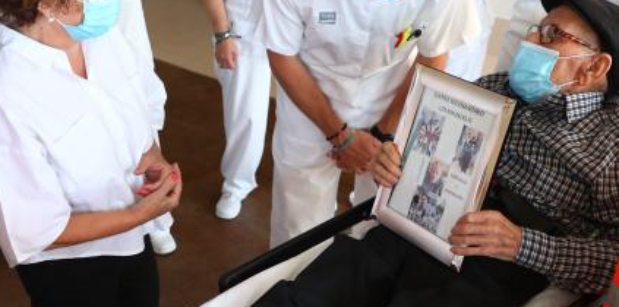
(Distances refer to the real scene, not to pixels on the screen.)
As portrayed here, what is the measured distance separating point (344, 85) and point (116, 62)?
91 centimetres

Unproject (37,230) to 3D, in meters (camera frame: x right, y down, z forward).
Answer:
(-0.65, 0.18, 2.06)

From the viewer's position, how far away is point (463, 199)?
7.47 ft

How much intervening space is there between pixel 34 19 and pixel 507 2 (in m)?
3.96

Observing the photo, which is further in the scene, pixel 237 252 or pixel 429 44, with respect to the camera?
pixel 237 252

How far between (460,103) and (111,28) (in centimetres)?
91

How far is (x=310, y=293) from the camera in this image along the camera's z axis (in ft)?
7.43

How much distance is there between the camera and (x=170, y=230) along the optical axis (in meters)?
3.98

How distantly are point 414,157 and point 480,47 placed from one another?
1.91m

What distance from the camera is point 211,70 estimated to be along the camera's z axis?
18.9 ft

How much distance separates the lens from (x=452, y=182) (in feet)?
7.56

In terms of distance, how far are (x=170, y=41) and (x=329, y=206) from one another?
10.9 ft

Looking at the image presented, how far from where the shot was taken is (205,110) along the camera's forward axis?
5218mm

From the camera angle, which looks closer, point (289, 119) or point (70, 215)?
point (70, 215)

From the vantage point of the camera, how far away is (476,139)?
7.36 feet

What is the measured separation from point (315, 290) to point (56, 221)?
2.21ft

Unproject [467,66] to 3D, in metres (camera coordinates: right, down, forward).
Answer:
(0.66, -0.37, 3.80)

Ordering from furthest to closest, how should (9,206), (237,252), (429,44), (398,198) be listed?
(237,252) > (429,44) > (398,198) > (9,206)

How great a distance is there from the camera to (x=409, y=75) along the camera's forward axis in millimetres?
3044

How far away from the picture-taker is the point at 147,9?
704 centimetres

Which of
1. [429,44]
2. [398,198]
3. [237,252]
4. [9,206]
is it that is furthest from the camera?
[237,252]

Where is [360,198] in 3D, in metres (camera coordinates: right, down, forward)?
(0.19, 0.17, 3.32)
